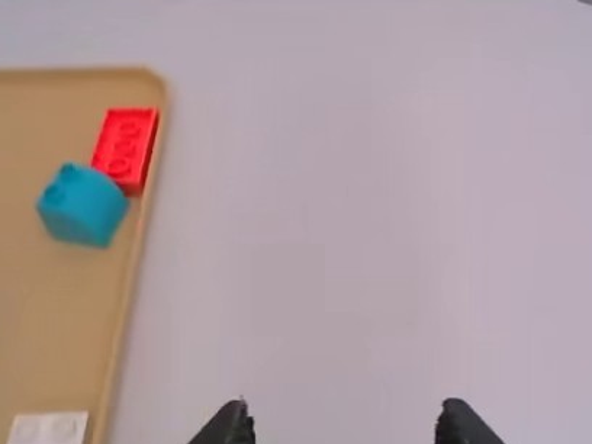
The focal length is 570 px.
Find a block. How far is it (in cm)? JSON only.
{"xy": [81, 206], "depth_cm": 29.3}
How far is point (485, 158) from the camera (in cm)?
35.4
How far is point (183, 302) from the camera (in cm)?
29.0
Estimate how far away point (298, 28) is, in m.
0.437
